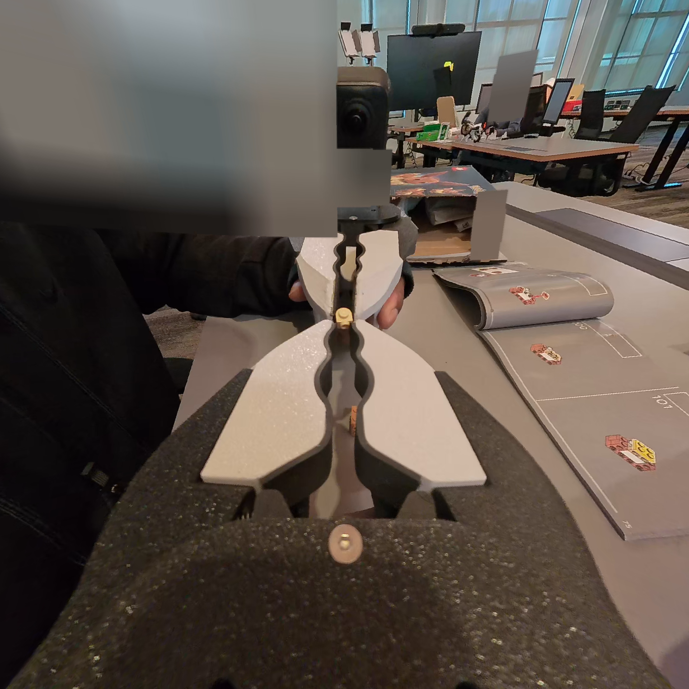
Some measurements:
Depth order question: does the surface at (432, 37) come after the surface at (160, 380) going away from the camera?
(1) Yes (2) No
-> (1) Yes
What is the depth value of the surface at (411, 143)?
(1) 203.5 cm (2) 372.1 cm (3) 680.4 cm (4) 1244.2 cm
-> (2) 372.1 cm
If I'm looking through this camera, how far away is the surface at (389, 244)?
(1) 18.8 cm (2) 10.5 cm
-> (1) 18.8 cm
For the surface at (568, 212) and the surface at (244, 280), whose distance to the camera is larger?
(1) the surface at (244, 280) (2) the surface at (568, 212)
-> (2) the surface at (568, 212)
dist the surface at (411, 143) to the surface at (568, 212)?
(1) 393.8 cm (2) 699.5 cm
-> (1) 393.8 cm
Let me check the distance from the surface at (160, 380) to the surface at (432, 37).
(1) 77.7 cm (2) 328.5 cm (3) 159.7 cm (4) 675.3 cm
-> (4) 675.3 cm
